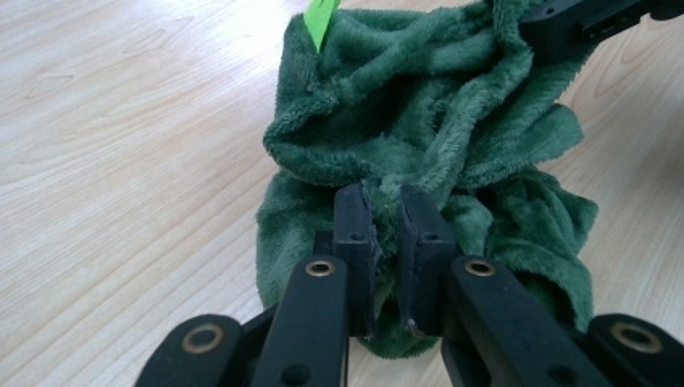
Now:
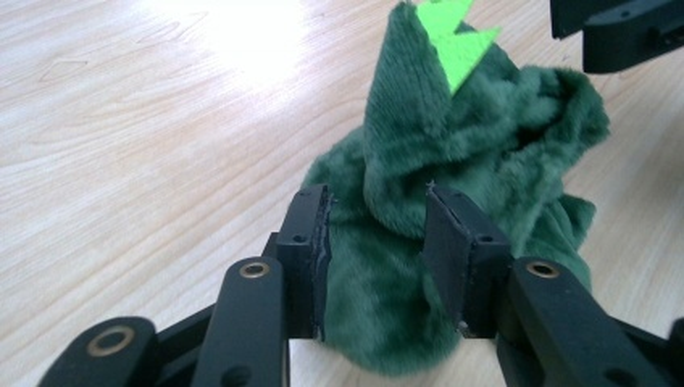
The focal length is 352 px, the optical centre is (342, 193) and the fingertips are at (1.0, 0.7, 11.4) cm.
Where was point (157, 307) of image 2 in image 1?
[147, 325]
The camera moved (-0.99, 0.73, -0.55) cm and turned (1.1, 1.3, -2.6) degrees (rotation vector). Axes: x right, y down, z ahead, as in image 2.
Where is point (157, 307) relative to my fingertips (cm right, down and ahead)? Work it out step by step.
Match in image 1: (147, 325)
Lens distortion: small
With the camera's turn undone = (147, 325) rotated by (-1.1, -1.3, 2.6) degrees = (129, 325)
Disparity in x = 129 - 157 = -28 px
Pixels from centre = 129 - 342 = -213 px
Depth = (focal length · move right - pixels from centre · move ahead) / disparity = (352 · (-0.99) - (-213) · (-0.55)) / (-28) = (-348.48 - 117.15) / (-28) = -465.63 / (-28) = 16.6 cm
Right of the camera = (x - centre x) · depth / focal length = (157 - 342) · 16.6 / 352 = -8.7 cm
Down from the camera = (y - centre y) · depth / focal length = (307 - 193) · 16.6 / 352 = 5.4 cm
From the fingertips = (right, down, depth) - fingertips = (-8.7, 5.4, 16.6) - (1.0, 0.7, 11.4) = (-9.7, 4.7, 5.2) cm
Between the fingers? no
